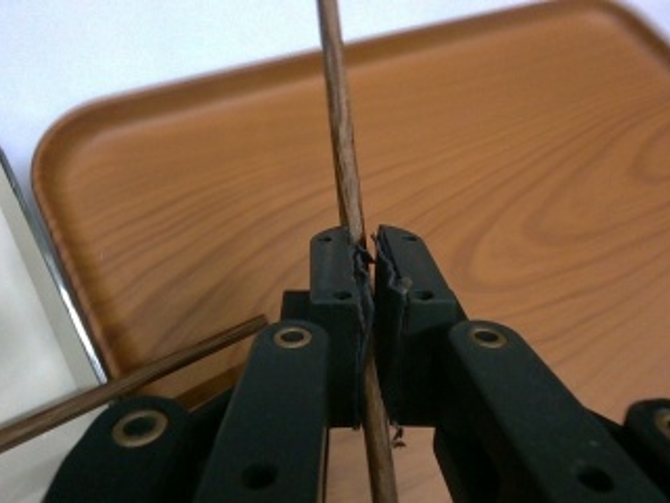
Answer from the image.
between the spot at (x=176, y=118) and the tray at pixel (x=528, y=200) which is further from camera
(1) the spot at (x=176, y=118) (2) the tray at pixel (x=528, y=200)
2
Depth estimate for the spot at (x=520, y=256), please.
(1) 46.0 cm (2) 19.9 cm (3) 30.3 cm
2
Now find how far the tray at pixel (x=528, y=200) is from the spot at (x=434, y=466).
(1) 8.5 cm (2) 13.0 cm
2
